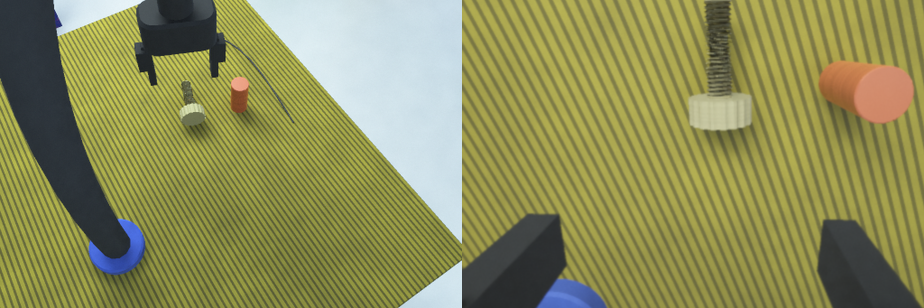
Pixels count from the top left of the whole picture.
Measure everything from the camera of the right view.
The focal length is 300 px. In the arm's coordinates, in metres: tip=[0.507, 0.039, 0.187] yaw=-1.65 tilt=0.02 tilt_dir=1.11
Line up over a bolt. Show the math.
Bolt: pixel (719, 97)
Going straight down, the gripper lands at: (712, 125)
Gap right in the image ≈ 0.007 m
Gap up in the image ≈ 0.030 m
Image right, in the arm's axes = (cos(yaw), sin(yaw)) = (cos(-1.65), sin(-1.65)) = (-0.079, -0.997)
Image up, in the arm's axes = (-sin(yaw), cos(yaw)) = (0.997, -0.079)
Move = gap right × image right + gap up × image up = 0.007 × (-0.079, -0.997) + 0.030 × (0.997, -0.079) = (0.029, -0.009) m
Target = tip + move = (0.507, 0.039) + (0.029, -0.009) = (0.536, 0.030) m
Distance to move = √(0.029² + (-0.009)²) = 0.030 m
Lined up already (within 0.02 m)? 0.030 ≥ 0.02, so no
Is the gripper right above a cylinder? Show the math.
Cylinder: pixel (867, 90)
Going straight down, the gripper lands at: (712, 125)
Gap right in the image ≈ 0.093 m
Gap up in the image ≈ 0.040 m
Image right, in the arm's axes = (cos(yaw), sin(yaw)) = (cos(-1.65), sin(-1.65)) = (-0.079, -0.997)
Image up, in the arm's axes = (-sin(yaw), cos(yaw)) = (0.997, -0.079)
Move = gap right × image right + gap up × image up = 0.093 × (-0.079, -0.997) + 0.040 × (0.997, -0.079) = (0.033, -0.096) m
Target = tip + move = (0.507, 0.039) + (0.033, -0.096) = (0.540, -0.057) m
Distance to move = √(0.033² + (-0.096)²) = 0.102 m
Lined up (within 0.02 m)? 0.102 ≥ 0.02, so no
